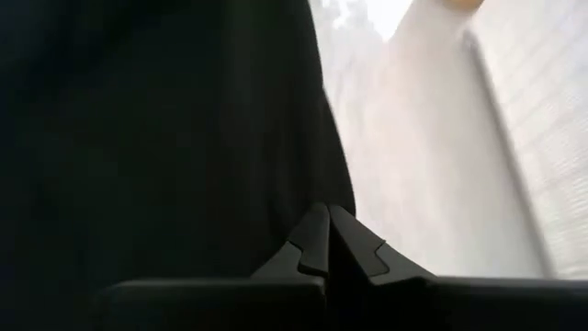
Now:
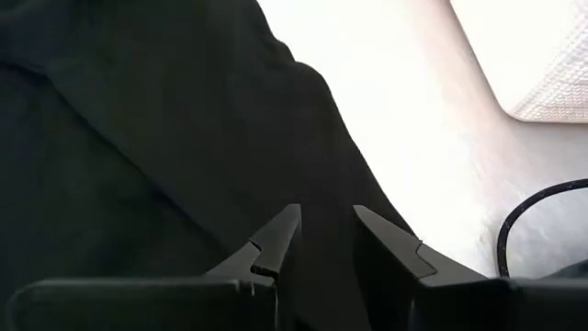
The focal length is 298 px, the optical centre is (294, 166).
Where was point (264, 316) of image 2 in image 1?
on the gripper
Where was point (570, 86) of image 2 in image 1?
out of view
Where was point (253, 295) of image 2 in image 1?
on the gripper
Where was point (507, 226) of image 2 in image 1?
out of view
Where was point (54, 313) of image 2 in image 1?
on the gripper
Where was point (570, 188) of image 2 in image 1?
out of view
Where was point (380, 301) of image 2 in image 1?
on the gripper
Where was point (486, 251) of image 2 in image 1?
out of view
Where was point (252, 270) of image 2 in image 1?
on the gripper
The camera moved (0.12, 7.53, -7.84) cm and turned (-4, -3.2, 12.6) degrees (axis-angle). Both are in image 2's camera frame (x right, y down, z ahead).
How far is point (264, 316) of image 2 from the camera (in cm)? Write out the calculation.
Match in image 1: it moves with the camera, so can't triangulate
Estimated depth: about 4.8 cm
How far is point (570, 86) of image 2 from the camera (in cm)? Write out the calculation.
Match in image 1: out of view, so can't triangulate
Estimated depth: about 21.8 cm
